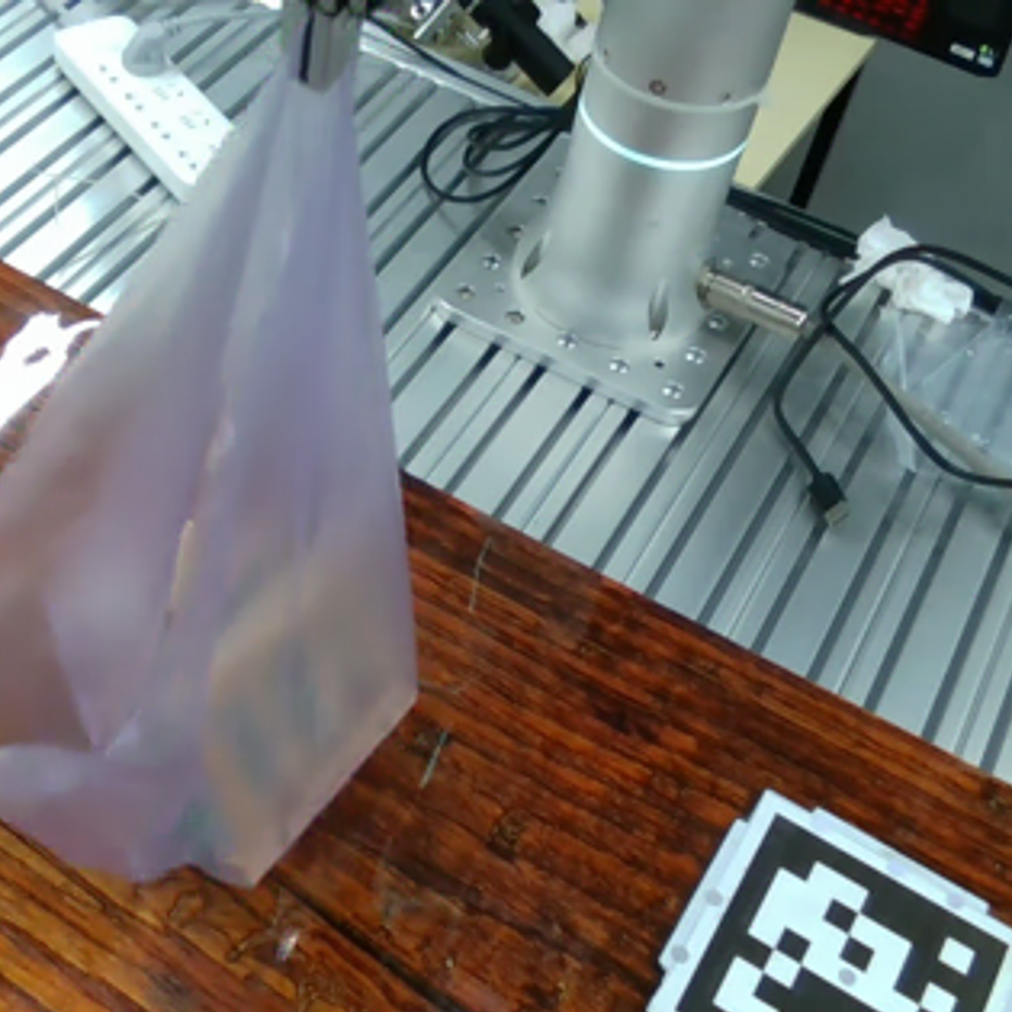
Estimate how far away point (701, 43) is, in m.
0.941
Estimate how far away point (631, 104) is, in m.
0.991
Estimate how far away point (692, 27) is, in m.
0.936
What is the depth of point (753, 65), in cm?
96.2
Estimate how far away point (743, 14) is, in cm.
92.5
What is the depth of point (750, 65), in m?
0.961
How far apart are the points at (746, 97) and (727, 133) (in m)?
0.027
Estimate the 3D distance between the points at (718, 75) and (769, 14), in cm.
4.8
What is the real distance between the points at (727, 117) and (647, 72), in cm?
6.6
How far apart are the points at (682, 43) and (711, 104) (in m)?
0.050
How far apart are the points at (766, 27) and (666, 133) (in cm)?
9.3
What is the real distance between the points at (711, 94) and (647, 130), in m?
0.049
